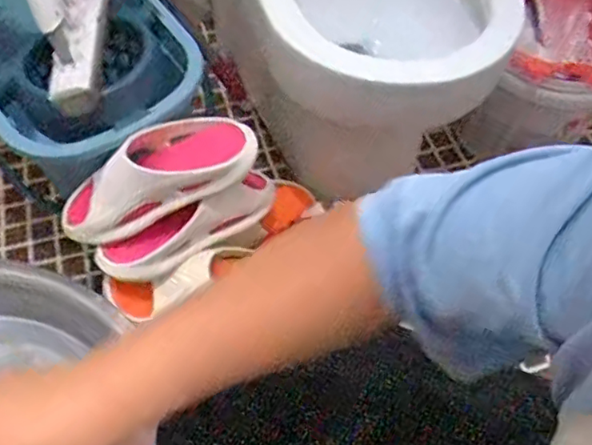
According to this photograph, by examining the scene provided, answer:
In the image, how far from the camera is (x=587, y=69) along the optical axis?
84.0 centimetres

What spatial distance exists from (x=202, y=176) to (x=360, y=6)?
2.276 feet

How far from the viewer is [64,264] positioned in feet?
3.17

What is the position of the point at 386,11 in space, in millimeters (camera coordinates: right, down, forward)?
(180, -421, 1191)

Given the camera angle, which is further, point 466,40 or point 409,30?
point 409,30

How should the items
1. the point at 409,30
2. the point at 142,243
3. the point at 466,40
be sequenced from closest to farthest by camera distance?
the point at 142,243 < the point at 466,40 < the point at 409,30

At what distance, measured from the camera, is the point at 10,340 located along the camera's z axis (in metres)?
0.81

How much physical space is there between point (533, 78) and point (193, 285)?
0.56 metres

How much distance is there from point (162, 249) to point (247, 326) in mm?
433

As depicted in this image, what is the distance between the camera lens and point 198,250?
30.66 inches

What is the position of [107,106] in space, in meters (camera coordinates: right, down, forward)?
(-0.249, -0.152, 0.787)

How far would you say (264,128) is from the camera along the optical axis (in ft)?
3.71

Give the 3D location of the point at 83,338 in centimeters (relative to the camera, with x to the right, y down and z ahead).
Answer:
(-29.0, 15.9, 81.4)

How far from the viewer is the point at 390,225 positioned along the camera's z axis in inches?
13.34

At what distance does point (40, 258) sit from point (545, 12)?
3.264 ft

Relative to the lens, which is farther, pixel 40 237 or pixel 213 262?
pixel 40 237

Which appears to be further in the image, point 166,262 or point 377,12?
point 377,12

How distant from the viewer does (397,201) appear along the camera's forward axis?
342 millimetres

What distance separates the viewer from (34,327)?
81.2 cm

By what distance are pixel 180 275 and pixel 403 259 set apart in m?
0.49

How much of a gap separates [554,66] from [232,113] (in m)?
0.59

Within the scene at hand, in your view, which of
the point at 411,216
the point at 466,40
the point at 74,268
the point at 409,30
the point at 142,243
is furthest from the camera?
the point at 409,30

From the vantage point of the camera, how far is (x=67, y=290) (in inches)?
30.58
